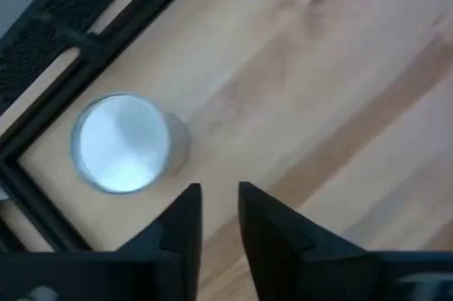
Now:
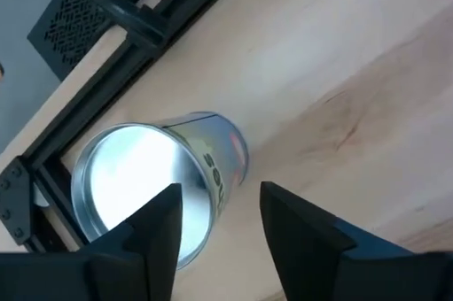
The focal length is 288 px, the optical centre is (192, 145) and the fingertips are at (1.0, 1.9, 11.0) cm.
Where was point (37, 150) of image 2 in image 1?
out of view
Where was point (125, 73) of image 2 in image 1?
[76, 83]
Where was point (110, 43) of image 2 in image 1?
[64, 61]
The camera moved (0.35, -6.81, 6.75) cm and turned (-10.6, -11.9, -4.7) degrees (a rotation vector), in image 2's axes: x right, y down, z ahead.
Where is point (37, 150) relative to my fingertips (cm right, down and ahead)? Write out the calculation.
In image 1: out of view, so can't triangulate
Depth by eye ≈ 24.7 cm
Right of the camera = (x - centre x) · depth / focal length = (37 - 192) · 24.7 / 288 = -13.3 cm
Down from the camera = (y - centre y) · depth / focal length = (150 - 145) · 24.7 / 288 = 0.4 cm
Offset = (right, down, depth) - fingertips = (-13.3, 0.4, 24.7) - (1.0, 1.9, 11.0) = (-14.3, -1.5, 13.7) cm
If I closed now, would that point be between the fingertips? no
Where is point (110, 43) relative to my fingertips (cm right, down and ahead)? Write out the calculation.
In image 1: (64, 61)
Lens distortion: small
Without the rotation = (64, 61) rotated by (10.6, 11.9, 4.7) degrees = (133, -1)
Parallax in y = -1 - 43 = -44 px
Pixels from centre = -1 - 145 = -146 px
Depth = (focal length · move down - pixels from centre · move ahead) / parallax = (288 · (-6.81) - (-146) · 6.75) / (-44) = (-1961.28 - (-985.5)) / (-44) = -975.78 / (-44) = 22.2 cm
Right of the camera = (x - centre x) · depth / focal length = (110 - 192) · 22.2 / 288 = -6.3 cm
Down from the camera = (y - centre y) · depth / focal length = (43 - 145) · 22.2 / 288 = -7.9 cm
Offset = (right, down, depth) - fingertips = (-6.3, -7.9, 22.2) - (1.0, 1.9, 11.0) = (-7.3, -9.8, 11.2) cm
If I closed now, would that point be between the fingertips? no
